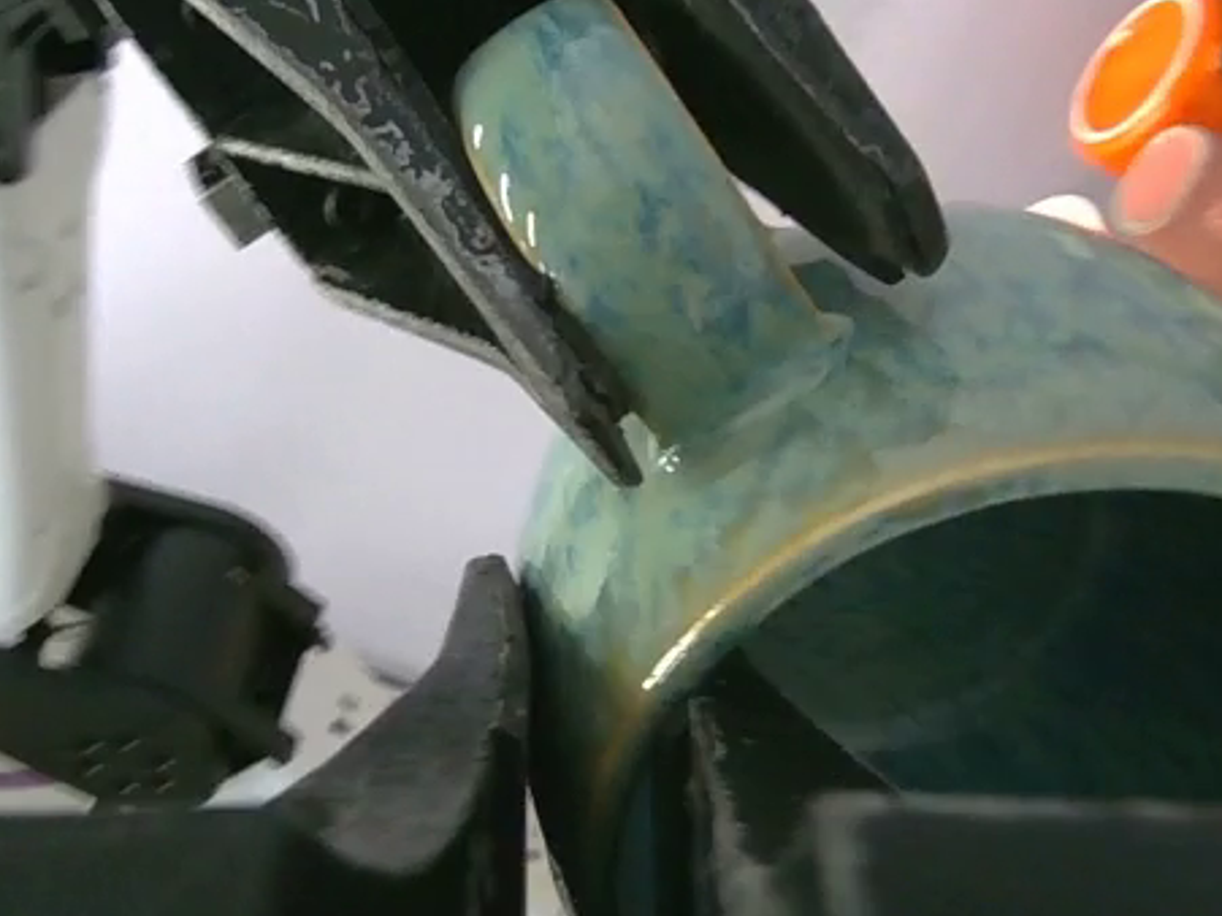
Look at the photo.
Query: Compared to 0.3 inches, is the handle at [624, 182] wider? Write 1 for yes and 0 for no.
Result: 1
